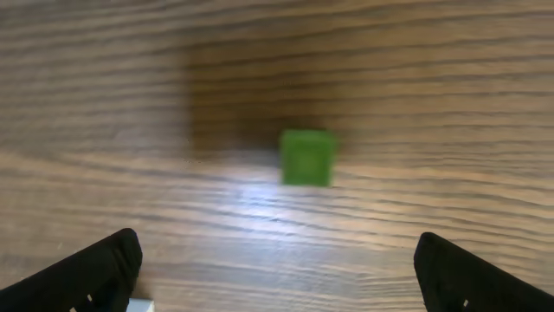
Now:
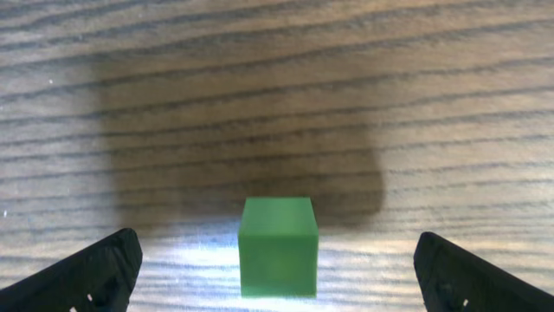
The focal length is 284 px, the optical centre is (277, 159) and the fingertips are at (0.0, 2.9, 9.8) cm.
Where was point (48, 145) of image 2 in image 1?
[156, 86]
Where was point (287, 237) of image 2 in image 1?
[314, 142]
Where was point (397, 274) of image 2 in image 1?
[389, 195]
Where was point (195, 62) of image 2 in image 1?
[257, 35]
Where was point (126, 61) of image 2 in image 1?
[214, 32]
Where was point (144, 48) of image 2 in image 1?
[226, 24]
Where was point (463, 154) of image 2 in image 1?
[435, 104]
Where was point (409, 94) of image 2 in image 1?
[398, 60]
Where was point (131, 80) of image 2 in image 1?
[215, 45]
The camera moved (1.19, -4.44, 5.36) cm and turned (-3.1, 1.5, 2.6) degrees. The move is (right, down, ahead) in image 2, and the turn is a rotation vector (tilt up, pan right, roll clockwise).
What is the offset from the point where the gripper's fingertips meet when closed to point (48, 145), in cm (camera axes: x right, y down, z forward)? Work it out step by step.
Match in image 1: (156, 86)
Lens distortion: small
With the camera's turn undone = (156, 86) rotated by (3.1, -1.5, -2.6) degrees = (142, 74)
Disparity in x = 142 − 48 = 94 px
Pixels from centre = 142 − 277 = -135 px
Depth = (focal length × move right − pixels from centre × move ahead) ÷ disparity = (284 × 1.19 − (-135) × 5.36) ÷ 94 = (337.96 − (-723.6)) ÷ 94 = 1061.56 ÷ 94 = 11.3 cm
Right of the camera = (x − centre x) × depth ÷ focal length = (48 − 277) × 11.3 ÷ 284 = -9.1 cm
Down from the camera = (y − centre y) × depth ÷ focal length = (145 − 159) × 11.3 ÷ 284 = -0.6 cm
From the fingertips = (right, down, depth) − fingertips = (-9.1, -0.6, 11.3) − (0.0, 2.9, 9.8) = (-9.1, -3.5, 1.5) cm
If I closed now, would that point be between the fingertips? no
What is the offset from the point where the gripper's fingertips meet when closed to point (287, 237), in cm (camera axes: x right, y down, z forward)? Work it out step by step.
Match in image 1: (314, 142)
Lens distortion: small
With the camera's turn undone = (314, 142) rotated by (3.1, -1.5, -2.6) degrees = (305, 125)
Disparity in y = 125 − 237 = -112 px
Pixels from centre = 125 − 159 = -34 px
Depth = (focal length × move down − pixels from centre × move ahead) ÷ disparity = (284 × (-4.44) − (-34) × 5.36) ÷ (-112) = (-1260.96 − (-182.24)) ÷ (-112) = -1078.72 ÷ (-112) = 9.6 cm
Right of the camera = (x − centre x) × depth ÷ focal length = (287 − 277) × 9.6 ÷ 284 = 0.3 cm
Down from the camera = (y − centre y) × depth ÷ focal length = (237 − 159) × 9.6 ÷ 284 = 2.6 cm
From the fingertips = (right, down, depth) − fingertips = (0.3, 2.6, 9.6) − (0.0, 2.9, 9.8) = (0.3, -0.3, -0.2) cm
If I closed now, would that point be between the fingertips? yes
